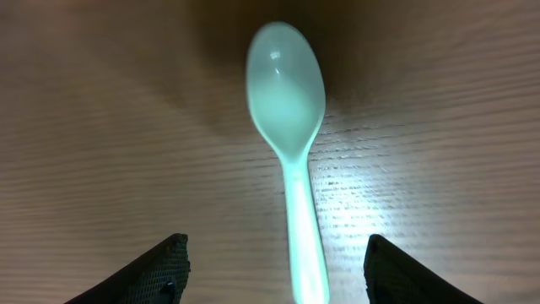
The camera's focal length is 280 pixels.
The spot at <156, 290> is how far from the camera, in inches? Approximately 3.0 in
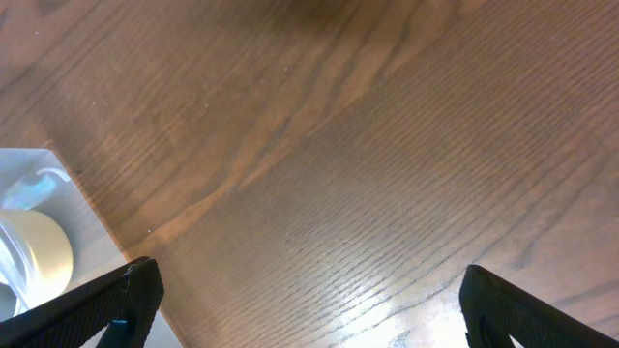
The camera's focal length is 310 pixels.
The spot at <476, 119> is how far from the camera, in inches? Approximately 9.2 in
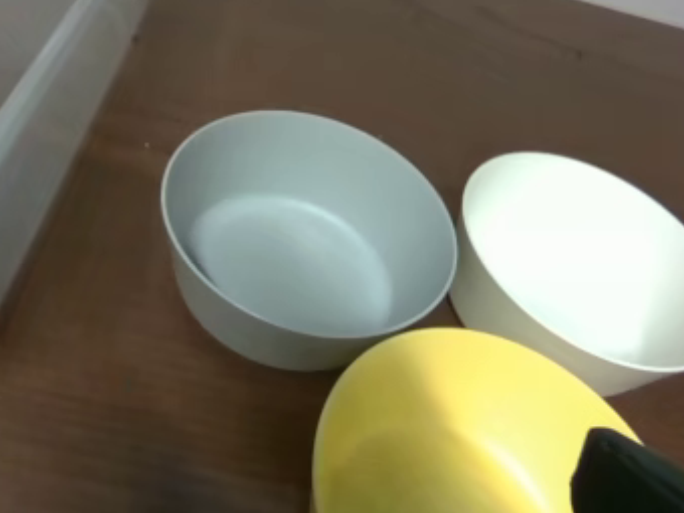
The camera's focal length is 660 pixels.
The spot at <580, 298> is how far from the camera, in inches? Approximately 13.5 in
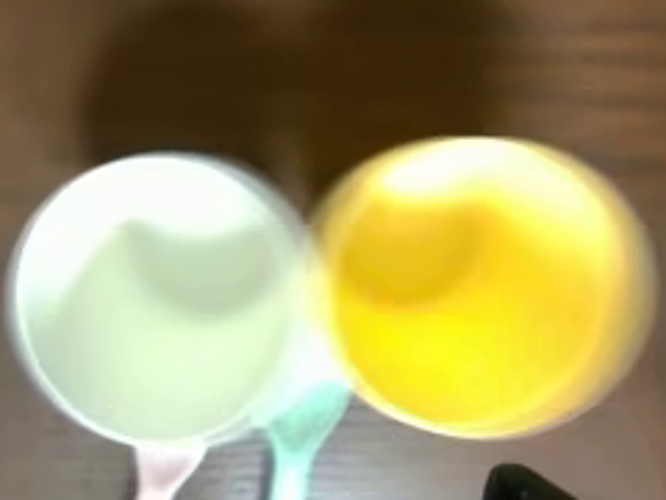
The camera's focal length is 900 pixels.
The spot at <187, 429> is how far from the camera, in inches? Approximately 9.3 in
